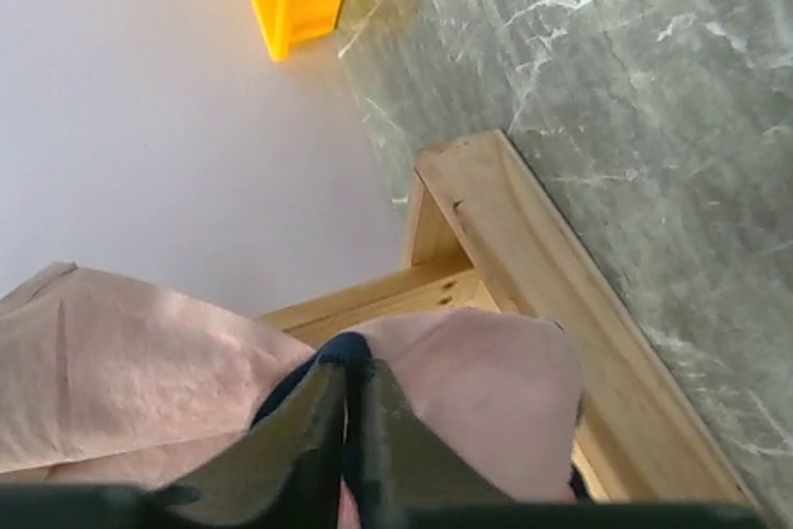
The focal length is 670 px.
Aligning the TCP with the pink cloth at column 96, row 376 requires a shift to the left.
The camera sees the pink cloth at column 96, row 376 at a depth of 241 millimeters.
